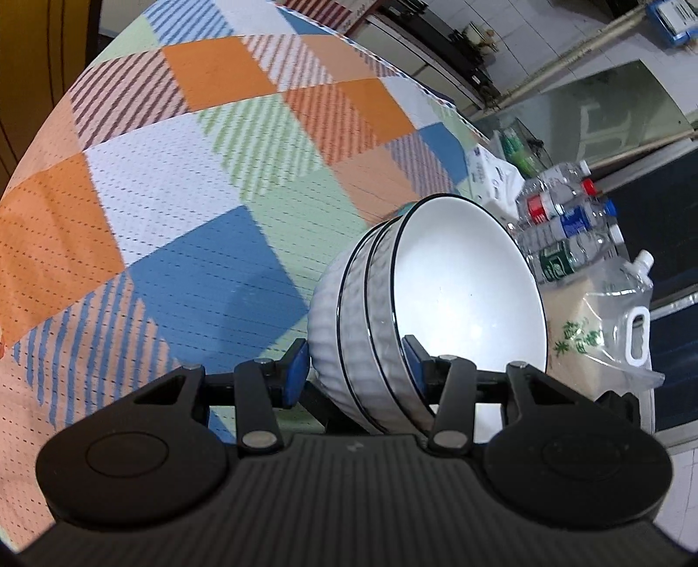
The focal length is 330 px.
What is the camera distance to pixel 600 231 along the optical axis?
44.0 centimetres

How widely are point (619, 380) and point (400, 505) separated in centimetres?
55.9

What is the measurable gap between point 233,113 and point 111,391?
0.961ft

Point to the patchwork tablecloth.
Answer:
(183, 183)

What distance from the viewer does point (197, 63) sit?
0.296 m

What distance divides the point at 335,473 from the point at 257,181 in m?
0.295

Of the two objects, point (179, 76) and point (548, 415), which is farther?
point (179, 76)

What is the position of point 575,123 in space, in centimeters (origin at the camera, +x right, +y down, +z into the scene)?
(79.9, -52.6, 87.9)

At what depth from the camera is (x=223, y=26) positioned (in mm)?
337

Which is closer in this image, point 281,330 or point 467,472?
point 467,472

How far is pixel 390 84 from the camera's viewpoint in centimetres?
53.4

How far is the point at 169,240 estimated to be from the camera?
0.766 ft

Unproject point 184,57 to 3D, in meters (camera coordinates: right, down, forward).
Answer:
(-0.199, -0.251, 0.286)

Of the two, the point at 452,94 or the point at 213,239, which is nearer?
the point at 213,239

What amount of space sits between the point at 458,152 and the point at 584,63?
1.014 m

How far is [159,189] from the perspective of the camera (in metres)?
0.238

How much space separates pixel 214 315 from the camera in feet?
0.786

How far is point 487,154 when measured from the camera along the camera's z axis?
1.852 ft

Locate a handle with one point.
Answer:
(631,356)
